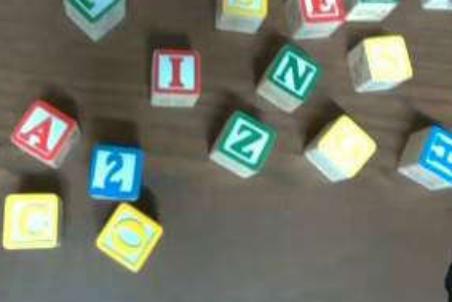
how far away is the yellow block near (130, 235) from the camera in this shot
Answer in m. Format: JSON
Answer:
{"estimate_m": 0.300}
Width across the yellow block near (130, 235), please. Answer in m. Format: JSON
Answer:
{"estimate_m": 0.030}
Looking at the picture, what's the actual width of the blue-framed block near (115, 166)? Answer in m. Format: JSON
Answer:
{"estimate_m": 0.031}
